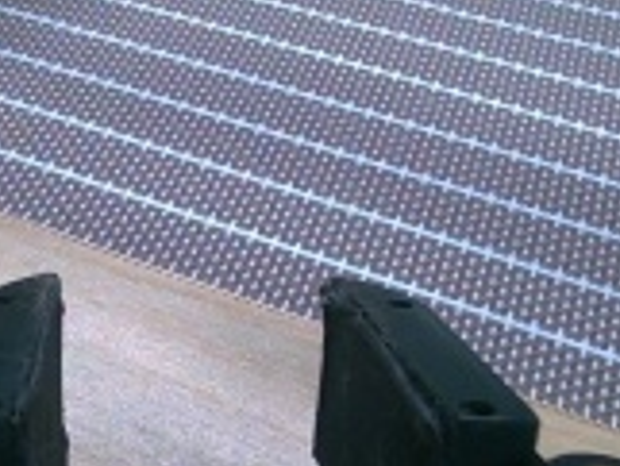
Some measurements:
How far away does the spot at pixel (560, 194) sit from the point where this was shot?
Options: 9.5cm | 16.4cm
16.4cm

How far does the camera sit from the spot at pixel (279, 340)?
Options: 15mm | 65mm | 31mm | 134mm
134mm

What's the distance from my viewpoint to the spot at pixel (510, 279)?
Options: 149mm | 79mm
149mm

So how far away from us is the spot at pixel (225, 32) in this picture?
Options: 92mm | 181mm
181mm

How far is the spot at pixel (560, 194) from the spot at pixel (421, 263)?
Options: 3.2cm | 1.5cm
3.2cm

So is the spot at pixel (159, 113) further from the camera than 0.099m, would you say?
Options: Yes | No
Yes

